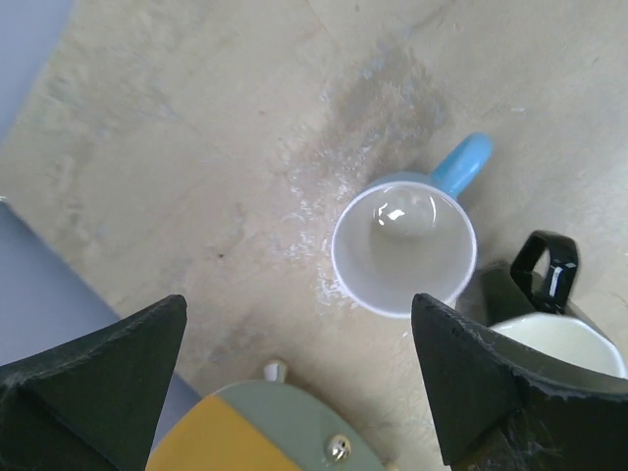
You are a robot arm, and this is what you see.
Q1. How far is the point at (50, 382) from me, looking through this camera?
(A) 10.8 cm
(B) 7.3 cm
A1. B

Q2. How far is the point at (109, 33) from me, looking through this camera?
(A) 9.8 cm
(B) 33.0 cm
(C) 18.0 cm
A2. B

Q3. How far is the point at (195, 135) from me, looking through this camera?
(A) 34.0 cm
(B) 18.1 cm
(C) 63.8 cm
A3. A

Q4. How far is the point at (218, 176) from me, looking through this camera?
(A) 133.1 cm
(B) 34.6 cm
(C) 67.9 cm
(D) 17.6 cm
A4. B

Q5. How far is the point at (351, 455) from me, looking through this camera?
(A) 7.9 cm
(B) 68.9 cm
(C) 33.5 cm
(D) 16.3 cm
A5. C

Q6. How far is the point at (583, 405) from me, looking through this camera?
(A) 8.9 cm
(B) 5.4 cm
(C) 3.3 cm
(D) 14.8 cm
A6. B

